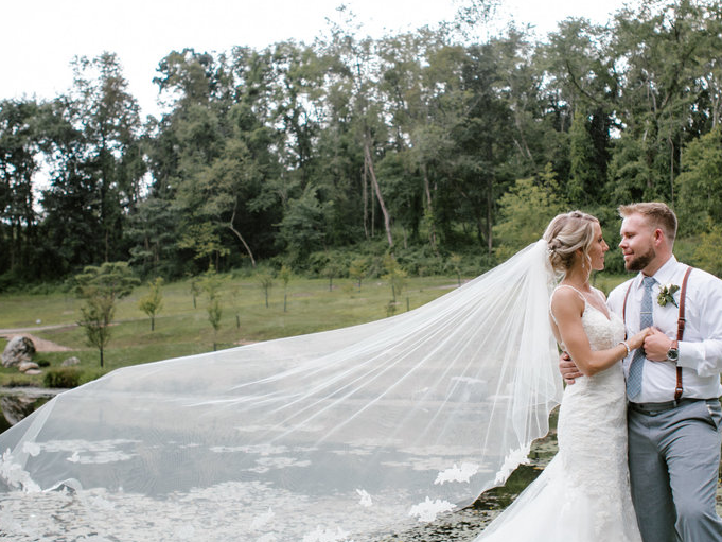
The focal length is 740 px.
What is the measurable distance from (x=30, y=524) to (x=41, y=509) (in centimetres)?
21

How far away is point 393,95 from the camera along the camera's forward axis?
4956cm

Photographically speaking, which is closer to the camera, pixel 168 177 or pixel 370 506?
pixel 370 506

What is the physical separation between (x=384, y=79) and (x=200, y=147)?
14.8m

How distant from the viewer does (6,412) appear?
17704mm

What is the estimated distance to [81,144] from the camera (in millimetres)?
55803

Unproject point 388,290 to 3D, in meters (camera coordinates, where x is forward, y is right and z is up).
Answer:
(35.46, 1.38, -0.90)

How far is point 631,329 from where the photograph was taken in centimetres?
427

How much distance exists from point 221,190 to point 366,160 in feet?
33.4

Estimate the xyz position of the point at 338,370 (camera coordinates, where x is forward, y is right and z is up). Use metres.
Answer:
(6.13, -0.17, -0.82)

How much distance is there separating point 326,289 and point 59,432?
3266 centimetres

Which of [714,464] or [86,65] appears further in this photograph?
[86,65]

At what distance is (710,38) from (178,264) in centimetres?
3701

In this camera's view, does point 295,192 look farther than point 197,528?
Yes

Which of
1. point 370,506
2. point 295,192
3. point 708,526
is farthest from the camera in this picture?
point 295,192

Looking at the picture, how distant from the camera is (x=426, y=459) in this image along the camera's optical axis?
575 cm

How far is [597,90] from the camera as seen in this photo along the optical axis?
156 ft

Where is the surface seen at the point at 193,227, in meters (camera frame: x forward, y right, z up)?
(51.03, -11.00, 2.92)

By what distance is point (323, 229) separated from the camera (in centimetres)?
5221

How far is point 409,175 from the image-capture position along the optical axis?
167 feet

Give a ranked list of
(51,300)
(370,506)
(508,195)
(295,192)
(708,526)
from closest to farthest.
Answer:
(708,526) → (370,506) → (508,195) → (51,300) → (295,192)

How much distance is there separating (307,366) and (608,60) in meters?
45.7

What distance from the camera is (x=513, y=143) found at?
4869 cm
